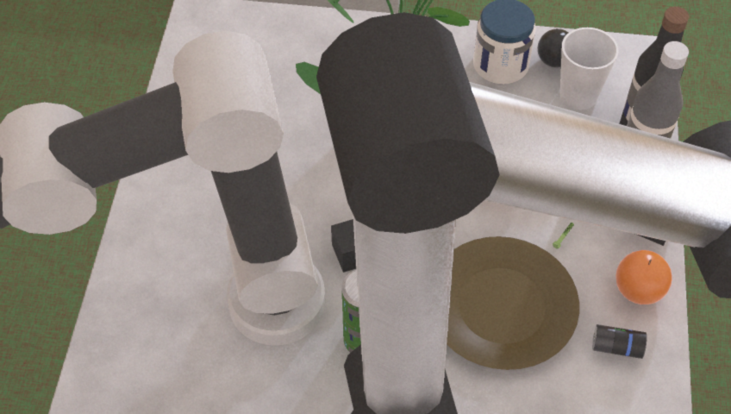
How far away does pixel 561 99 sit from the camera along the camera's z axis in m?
1.61

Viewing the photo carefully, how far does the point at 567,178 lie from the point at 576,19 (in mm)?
2108

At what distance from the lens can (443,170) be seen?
747 mm

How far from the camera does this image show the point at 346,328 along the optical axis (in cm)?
133.5

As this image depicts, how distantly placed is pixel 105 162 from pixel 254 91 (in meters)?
0.18

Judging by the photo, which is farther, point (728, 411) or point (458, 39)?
point (728, 411)

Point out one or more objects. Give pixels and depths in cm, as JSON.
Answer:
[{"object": "plate", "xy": [509, 304], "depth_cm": 141.6}, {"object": "jar", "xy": [504, 41], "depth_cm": 155.5}]

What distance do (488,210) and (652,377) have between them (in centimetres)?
31.0

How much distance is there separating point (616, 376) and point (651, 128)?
32.4 centimetres

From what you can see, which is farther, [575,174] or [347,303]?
[347,303]

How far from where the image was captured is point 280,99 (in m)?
1.61

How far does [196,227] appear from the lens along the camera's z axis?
1.49 metres

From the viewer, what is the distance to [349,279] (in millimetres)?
1286

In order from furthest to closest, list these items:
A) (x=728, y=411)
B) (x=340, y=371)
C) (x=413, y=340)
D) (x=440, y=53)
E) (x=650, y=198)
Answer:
(x=728, y=411) → (x=340, y=371) → (x=413, y=340) → (x=650, y=198) → (x=440, y=53)

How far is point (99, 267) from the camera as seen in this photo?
1.45m

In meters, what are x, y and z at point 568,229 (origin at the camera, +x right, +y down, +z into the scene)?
(0.270, 0.030, 1.477)

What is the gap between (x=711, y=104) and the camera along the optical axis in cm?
267.7

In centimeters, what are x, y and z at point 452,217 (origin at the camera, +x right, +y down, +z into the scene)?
(6.3, 0.8, 79.8)
